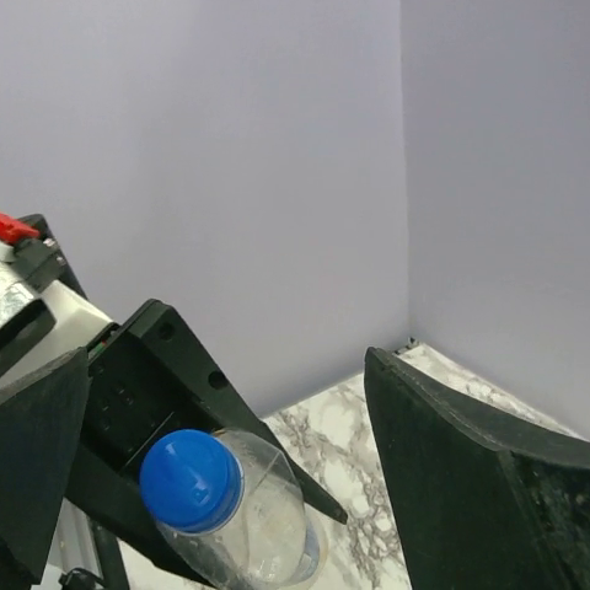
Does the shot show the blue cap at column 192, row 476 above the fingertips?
no
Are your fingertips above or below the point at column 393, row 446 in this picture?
above
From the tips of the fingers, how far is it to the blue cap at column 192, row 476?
0.036 m
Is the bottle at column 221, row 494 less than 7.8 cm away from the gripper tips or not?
yes
